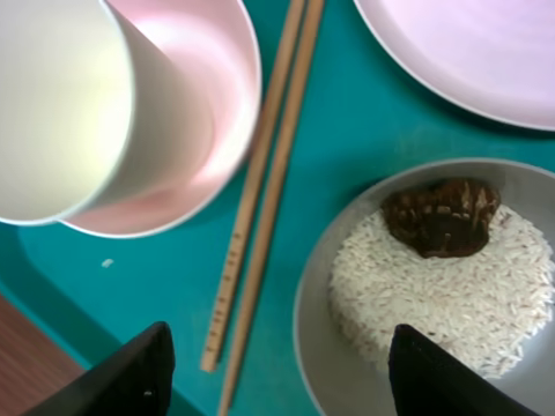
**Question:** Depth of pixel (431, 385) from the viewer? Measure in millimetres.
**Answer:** I'd estimate 70 mm.

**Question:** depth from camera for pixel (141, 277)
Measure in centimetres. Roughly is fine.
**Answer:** The depth is 20 cm.

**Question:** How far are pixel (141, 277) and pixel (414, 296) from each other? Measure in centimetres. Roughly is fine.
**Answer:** It comes to 14 cm.

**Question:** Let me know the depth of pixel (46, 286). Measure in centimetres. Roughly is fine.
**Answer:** About 21 cm.

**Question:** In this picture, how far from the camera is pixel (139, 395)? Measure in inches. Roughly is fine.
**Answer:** It's roughly 3 in from the lens.

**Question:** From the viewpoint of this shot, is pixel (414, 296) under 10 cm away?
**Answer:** no

